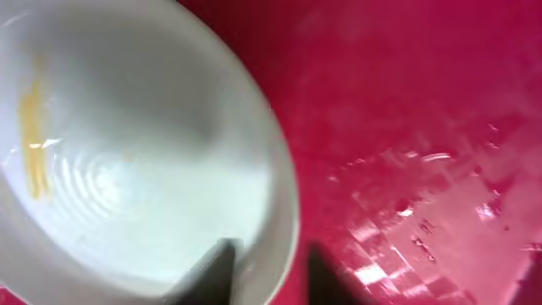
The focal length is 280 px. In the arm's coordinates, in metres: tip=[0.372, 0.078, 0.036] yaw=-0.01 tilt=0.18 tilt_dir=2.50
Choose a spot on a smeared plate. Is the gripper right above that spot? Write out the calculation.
Smeared plate: at (127, 169)
Spot straight below the gripper: (277, 209)
Error right in the picture ~ -0.067 m
Error up in the picture ~ 0.017 m
Picture right, in the arm's axes = (cos(yaw), sin(yaw)) = (cos(-0.01), sin(-0.01)) = (1.000, -0.010)
Picture up, in the arm's axes = (-sin(yaw), cos(yaw)) = (0.010, 1.000)
Move = error right * picture right + error up * picture up = -0.067 * (1.000, -0.010) + 0.017 * (0.010, 1.000) = (-0.067, 0.018) m
Goal = tip + move = (0.372, 0.078) + (-0.067, 0.018) = (0.305, 0.096) m
Length of the move = sqrt((-0.067)**2 + 0.018**2) = 0.069 m
Lined up (within 0.02 m)? 0.069 >= 0.02, so no
